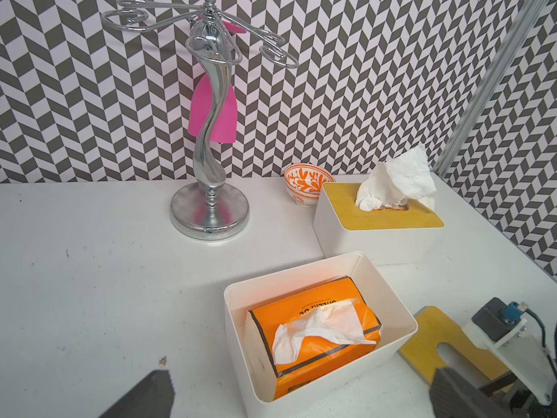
To get my fingers lined up with the orange tissue pack at (x=322, y=360), which way and how far do I move sideways? Roughly is fine.
Answer:
It's 0.04 m to the right.
would 0.4 m of forward travel leave the gripper short of the orange tissue pack at (x=322, y=360)
Answer:
no
